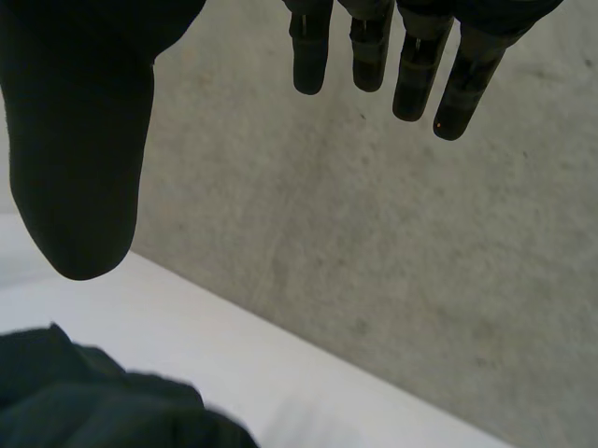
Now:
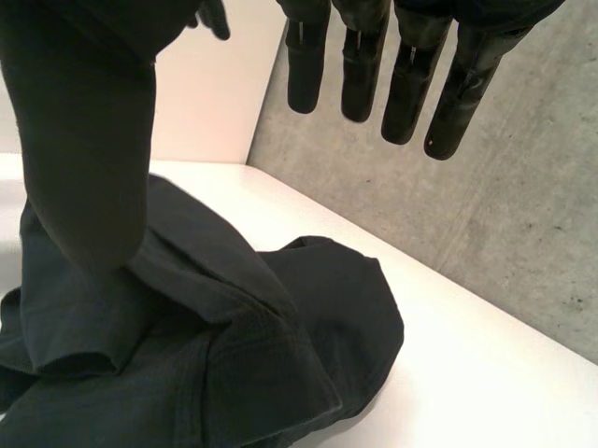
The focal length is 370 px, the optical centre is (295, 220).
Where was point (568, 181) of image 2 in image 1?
[344, 221]
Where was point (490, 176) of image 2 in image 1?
[285, 219]
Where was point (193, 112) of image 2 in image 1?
out of view
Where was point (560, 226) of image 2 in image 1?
[342, 260]
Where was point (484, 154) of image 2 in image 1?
[279, 198]
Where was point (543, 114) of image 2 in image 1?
[321, 163]
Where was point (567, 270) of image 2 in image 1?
[351, 298]
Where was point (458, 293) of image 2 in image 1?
[265, 332]
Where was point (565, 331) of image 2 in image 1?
[355, 353]
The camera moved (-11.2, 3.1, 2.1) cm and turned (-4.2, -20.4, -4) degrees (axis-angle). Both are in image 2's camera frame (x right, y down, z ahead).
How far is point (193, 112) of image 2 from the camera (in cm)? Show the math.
Same point in image 1: out of view, so can't triangulate
Estimated depth ≈ 81.5 cm
